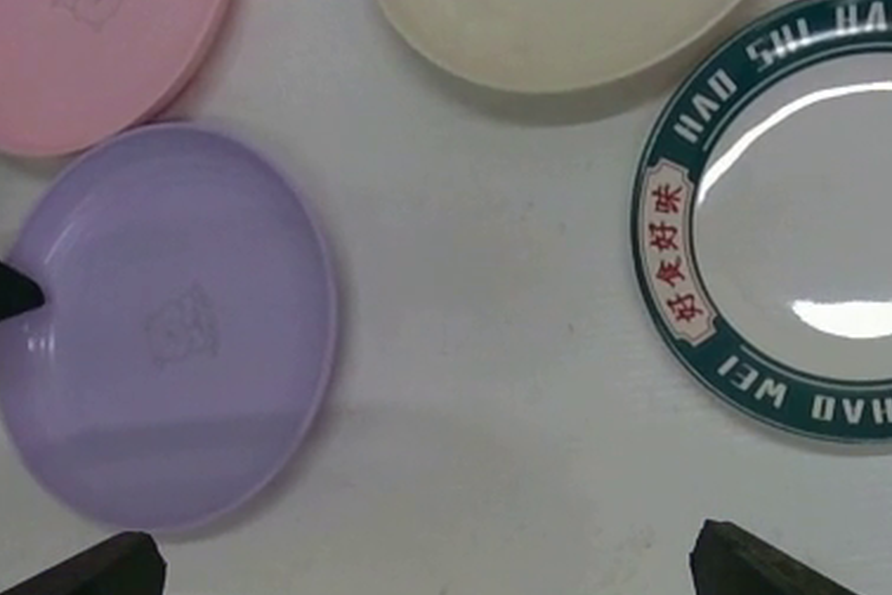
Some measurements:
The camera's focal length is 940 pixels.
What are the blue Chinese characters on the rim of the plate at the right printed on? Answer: A pale label; the characters are red, not blue.
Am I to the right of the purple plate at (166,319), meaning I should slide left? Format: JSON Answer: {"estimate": true}
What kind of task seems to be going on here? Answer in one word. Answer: Dish-handling
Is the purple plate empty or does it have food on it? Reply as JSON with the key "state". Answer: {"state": "empty"}
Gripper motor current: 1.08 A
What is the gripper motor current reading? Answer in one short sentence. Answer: The gripper motor current is 1.08 A.
